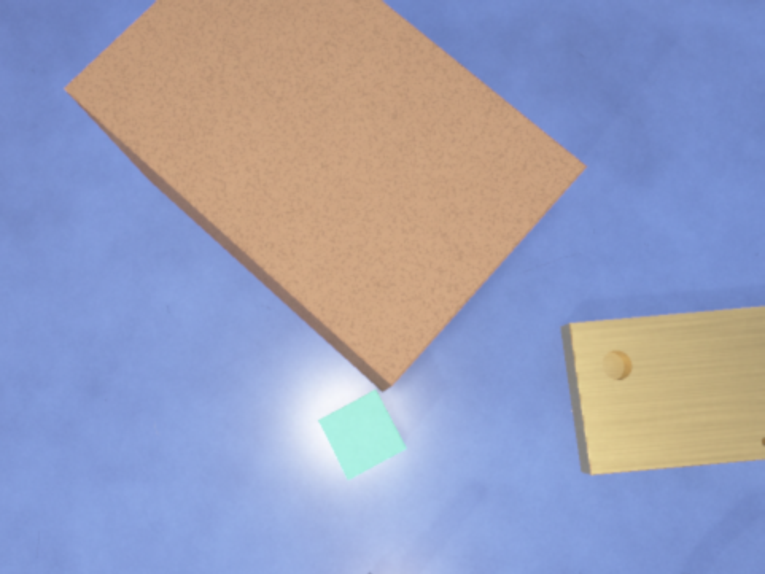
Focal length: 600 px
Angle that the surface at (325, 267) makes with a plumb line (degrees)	90 degrees
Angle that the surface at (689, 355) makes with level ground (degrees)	0 degrees
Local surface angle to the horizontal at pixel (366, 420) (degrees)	0 degrees
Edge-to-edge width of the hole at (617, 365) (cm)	1.4 cm
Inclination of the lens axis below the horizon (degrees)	78 degrees
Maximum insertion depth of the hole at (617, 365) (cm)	0.9 cm
